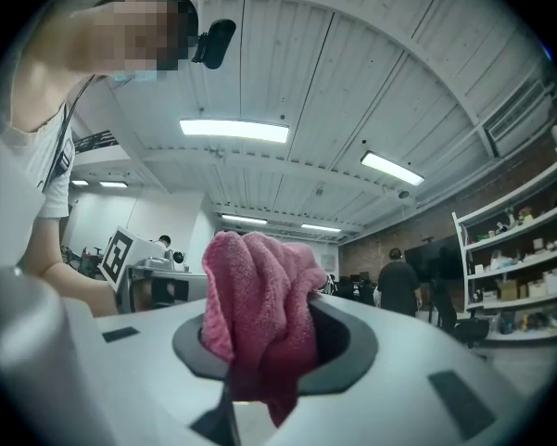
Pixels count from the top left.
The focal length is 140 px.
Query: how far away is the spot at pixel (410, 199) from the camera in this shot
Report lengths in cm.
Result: 264.1 centimeters
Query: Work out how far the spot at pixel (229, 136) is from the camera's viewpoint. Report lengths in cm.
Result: 192.4 centimeters
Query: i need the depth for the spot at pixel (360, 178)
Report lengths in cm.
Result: 247.7 centimeters
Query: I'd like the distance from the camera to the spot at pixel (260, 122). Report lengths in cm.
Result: 128.6 centimeters
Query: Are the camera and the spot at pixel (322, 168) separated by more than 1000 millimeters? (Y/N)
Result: Y
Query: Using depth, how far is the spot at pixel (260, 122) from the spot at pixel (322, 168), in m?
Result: 1.490 meters
